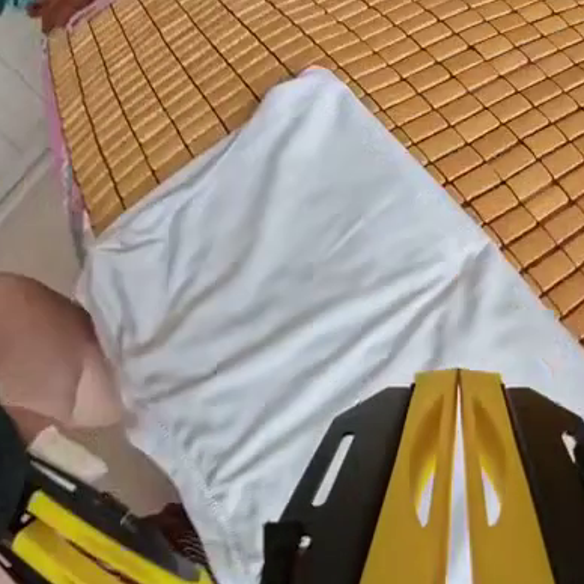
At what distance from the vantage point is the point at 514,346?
280mm

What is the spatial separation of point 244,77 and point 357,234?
0.776ft

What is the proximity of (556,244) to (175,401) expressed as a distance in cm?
34.5

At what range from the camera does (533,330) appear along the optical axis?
279 millimetres

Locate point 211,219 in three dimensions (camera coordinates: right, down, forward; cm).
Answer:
(-7.4, -6.5, 39.2)

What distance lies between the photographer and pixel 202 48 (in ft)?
1.599

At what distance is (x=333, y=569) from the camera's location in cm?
6.1

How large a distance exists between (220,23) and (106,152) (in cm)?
20.4

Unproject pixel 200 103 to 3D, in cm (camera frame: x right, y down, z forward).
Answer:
(-10.8, -20.0, 45.1)

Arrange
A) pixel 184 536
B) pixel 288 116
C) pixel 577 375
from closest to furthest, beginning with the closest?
pixel 577 375 < pixel 288 116 < pixel 184 536

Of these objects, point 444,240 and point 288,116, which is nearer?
point 444,240

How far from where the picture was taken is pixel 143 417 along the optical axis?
1.221 ft

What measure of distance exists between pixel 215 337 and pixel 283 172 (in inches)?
6.04

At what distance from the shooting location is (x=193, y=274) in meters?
0.381

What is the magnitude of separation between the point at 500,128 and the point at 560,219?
0.104 meters

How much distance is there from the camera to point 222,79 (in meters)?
0.455

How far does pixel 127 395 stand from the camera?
1.281 feet

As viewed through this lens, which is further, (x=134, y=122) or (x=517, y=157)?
(x=134, y=122)

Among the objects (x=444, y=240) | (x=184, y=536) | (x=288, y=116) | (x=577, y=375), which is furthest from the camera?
(x=184, y=536)

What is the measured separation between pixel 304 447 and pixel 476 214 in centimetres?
23.3

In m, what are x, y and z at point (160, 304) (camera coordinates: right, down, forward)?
(-0.118, 0.008, 0.385)

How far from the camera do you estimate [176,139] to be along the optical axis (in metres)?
0.442

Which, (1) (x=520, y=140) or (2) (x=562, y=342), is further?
(1) (x=520, y=140)
